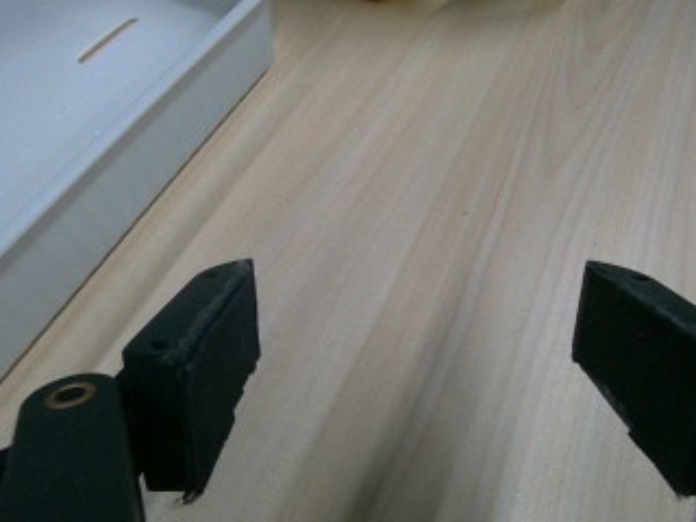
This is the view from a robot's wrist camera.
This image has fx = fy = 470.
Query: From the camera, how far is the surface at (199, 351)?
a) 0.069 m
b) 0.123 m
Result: a) 0.069 m
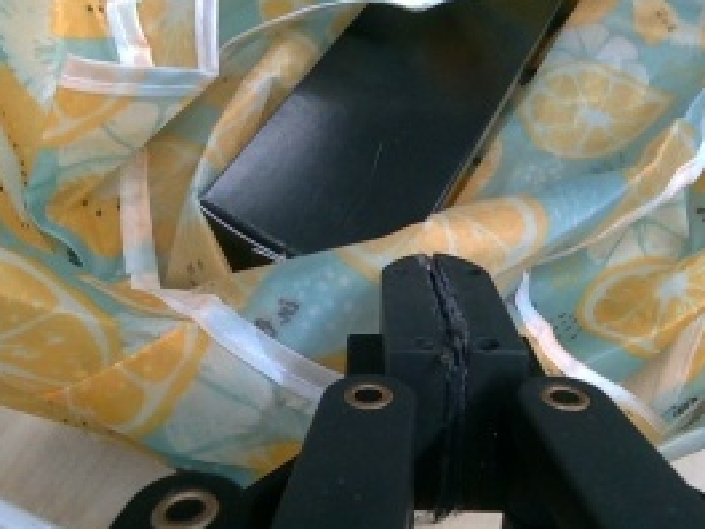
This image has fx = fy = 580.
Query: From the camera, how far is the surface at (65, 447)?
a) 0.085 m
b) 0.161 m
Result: b) 0.161 m
